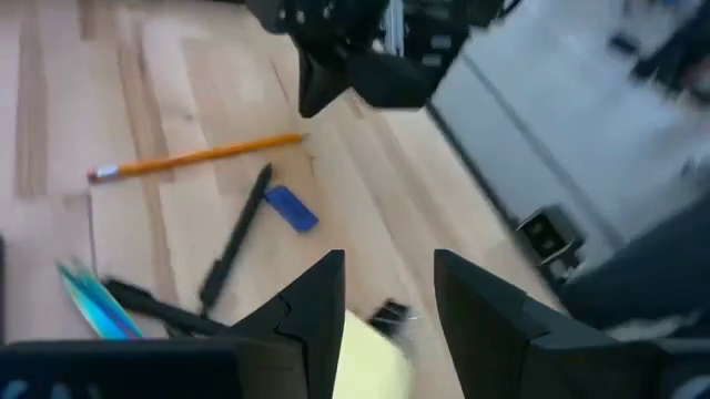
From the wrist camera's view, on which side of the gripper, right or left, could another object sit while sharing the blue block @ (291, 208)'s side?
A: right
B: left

B

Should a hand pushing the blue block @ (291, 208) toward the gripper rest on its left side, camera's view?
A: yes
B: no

A

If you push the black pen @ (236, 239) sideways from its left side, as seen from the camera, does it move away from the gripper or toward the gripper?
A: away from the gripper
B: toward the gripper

B

